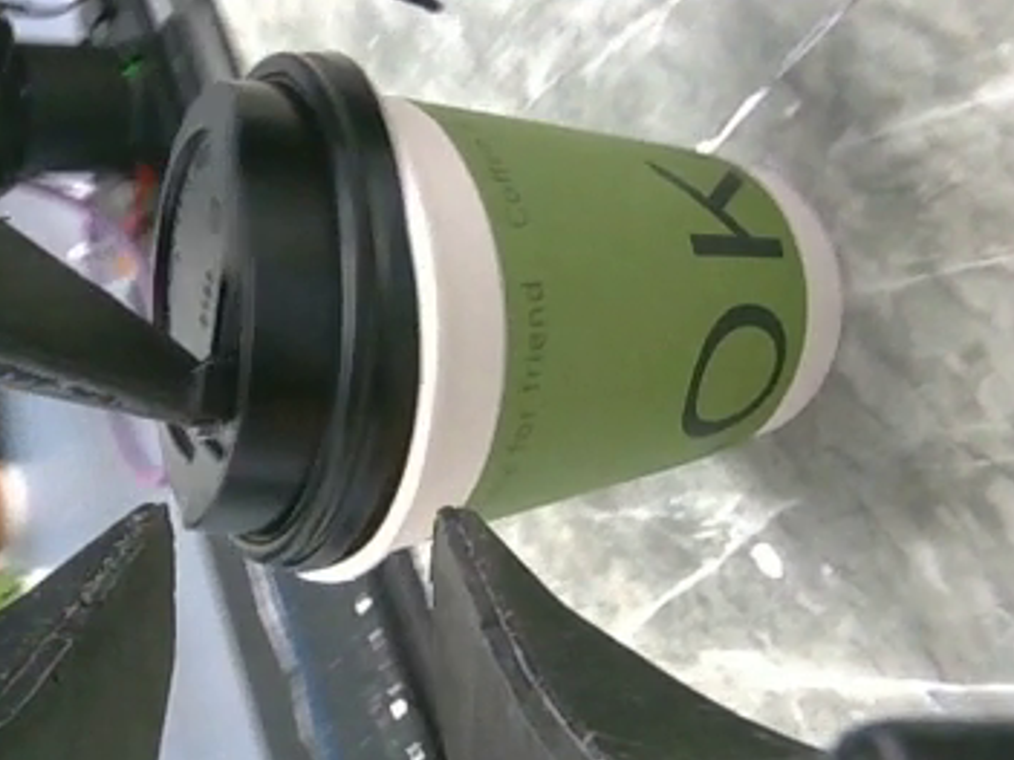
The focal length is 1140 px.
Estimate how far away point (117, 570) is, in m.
0.118
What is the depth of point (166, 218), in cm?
21.7
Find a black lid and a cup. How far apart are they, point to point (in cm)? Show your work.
Black lid: at (284, 281), depth ≈ 16.5 cm
Cup: at (452, 307), depth ≈ 16.3 cm
Difference across the image ≈ 2.4 cm
Depth difference = 16.5 − 16.3 = 0.2 cm
Total distance = √(difference across the image² + depth difference²) = √(2.4² + 0.2²) = 2.4 cm
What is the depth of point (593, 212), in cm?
18.2
